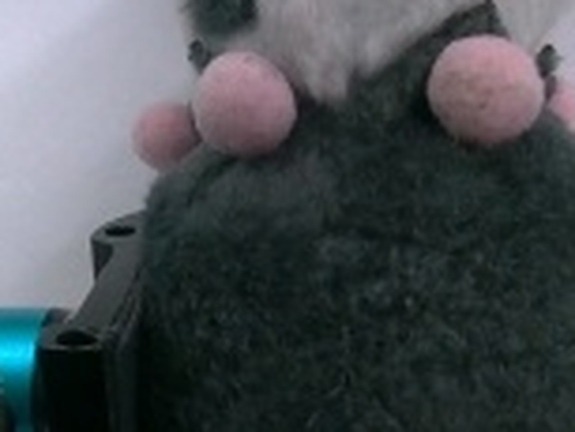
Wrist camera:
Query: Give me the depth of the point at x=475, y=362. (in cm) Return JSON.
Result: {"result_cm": 6.0}
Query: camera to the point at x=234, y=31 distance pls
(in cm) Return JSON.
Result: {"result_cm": 7.1}
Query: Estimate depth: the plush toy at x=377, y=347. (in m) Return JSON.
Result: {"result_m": 0.060}
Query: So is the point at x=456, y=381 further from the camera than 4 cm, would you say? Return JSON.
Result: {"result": true}
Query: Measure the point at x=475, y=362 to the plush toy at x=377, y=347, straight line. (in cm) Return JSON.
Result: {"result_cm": 0.7}
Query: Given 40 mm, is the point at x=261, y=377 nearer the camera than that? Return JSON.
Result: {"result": false}
